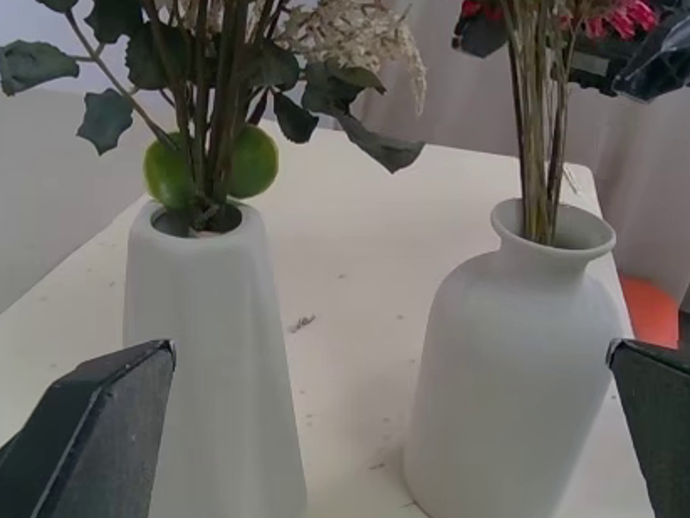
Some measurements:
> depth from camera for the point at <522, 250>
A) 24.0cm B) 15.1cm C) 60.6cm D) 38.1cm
A
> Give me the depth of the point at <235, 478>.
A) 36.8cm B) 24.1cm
B
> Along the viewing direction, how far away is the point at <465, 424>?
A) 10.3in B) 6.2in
A
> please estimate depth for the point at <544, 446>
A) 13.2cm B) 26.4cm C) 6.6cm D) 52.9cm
B
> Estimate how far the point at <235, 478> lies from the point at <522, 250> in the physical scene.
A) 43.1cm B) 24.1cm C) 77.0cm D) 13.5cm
D
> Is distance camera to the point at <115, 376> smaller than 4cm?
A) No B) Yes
A
